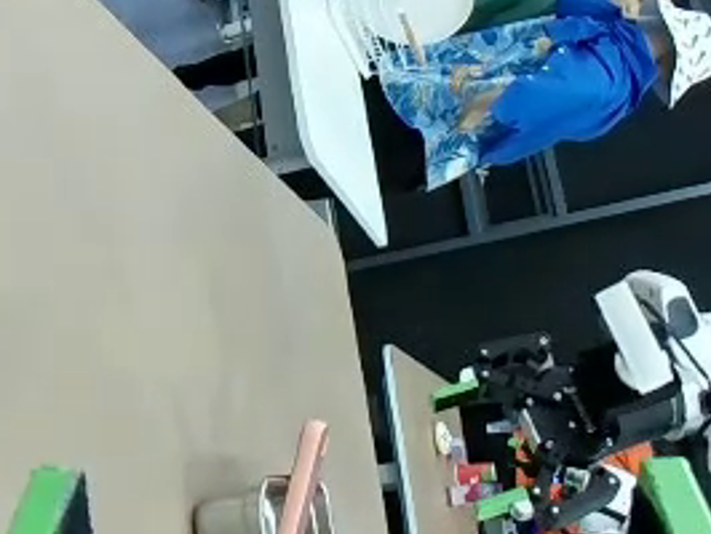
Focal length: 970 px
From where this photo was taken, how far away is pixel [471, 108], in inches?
Around 88 inches.
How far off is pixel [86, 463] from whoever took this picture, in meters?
Around 0.53 meters.
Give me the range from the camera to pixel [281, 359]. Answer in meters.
Around 0.96 meters.
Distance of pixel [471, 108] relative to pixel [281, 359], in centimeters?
Around 138 centimeters.
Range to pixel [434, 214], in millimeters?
Around 4085 millimeters.
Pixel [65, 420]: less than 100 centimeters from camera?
Yes.
